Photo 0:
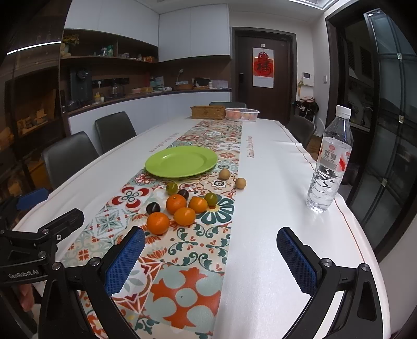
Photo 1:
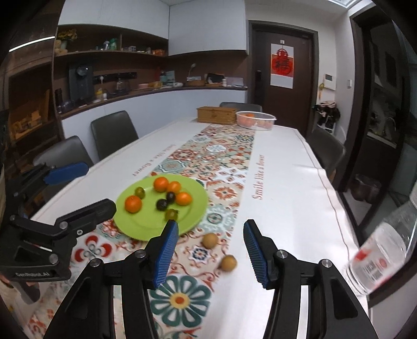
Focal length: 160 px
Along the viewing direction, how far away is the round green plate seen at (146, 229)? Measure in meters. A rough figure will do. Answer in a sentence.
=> It's about 0.28 m away.
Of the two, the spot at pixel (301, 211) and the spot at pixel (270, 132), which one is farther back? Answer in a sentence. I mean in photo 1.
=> That's the spot at pixel (270, 132).
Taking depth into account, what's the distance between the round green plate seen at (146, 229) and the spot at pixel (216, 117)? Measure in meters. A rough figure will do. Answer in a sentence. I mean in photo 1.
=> It comes to 0.89 m.
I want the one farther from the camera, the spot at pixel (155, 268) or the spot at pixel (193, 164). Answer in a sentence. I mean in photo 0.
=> It would be the spot at pixel (193, 164).
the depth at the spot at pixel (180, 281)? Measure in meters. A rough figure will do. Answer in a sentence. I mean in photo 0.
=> The camera is 0.18 m from the spot at pixel (180, 281).
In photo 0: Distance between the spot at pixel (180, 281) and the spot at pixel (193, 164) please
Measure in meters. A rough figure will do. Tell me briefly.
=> ~0.34 m
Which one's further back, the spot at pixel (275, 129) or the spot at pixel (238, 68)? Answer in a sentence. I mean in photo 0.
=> The more distant is the spot at pixel (238, 68).
